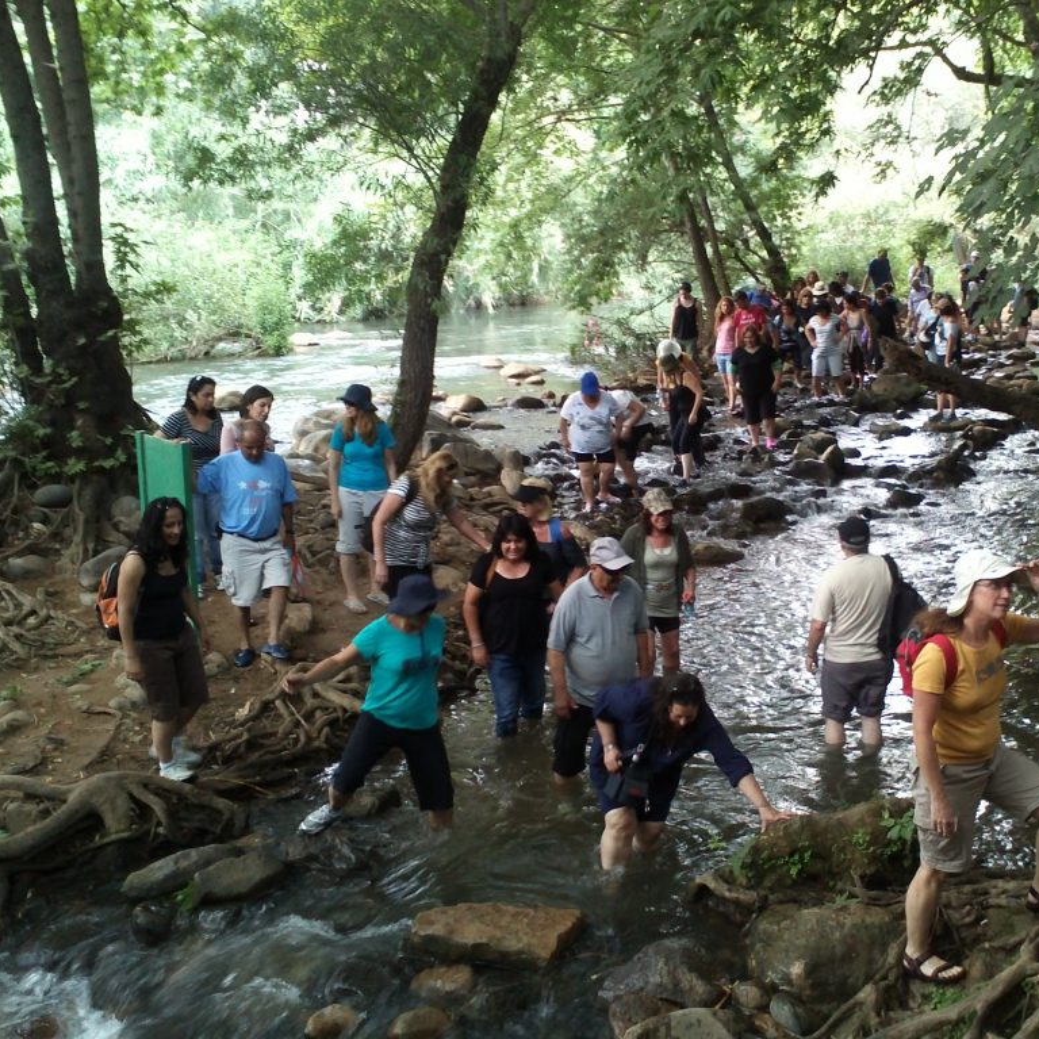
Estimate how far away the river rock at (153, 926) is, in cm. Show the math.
Endpoints: (130, 923), (175, 923)
Physical span: about 23.8 cm
Apparent span = 175 - 130 = 45 px
Focal length: about 1080 px
Depth = focal length * physical span / apparent span = 1080 * 23.8 / 45 = 571.2 cm
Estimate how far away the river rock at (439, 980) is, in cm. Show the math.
Endpoints: (410, 984), (476, 982)
Physical span: about 32.1 cm
Apparent span = sqrt((476 - 410)^2 + (984 - 982)^2) = 66 px
Depth = focal length * physical span / apparent span = 1080 * 32.1 / 66 = 525.3 cm
